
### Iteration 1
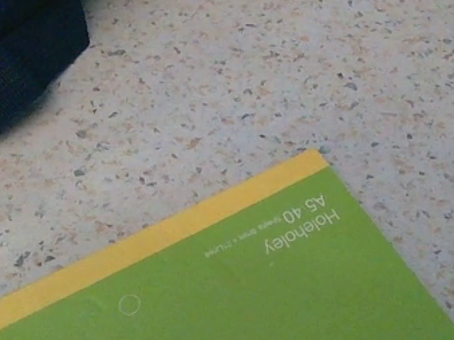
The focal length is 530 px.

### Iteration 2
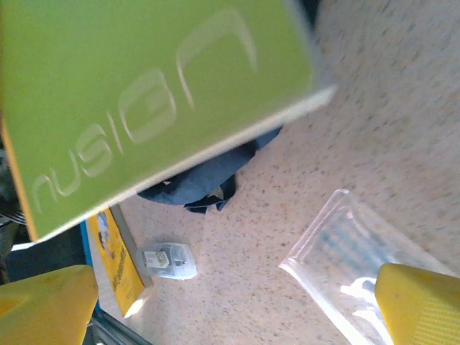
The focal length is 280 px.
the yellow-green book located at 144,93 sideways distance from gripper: Left 1.0 inches.
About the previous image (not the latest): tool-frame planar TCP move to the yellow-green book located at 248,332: Right 0.1 inches / down 2.1 inches.
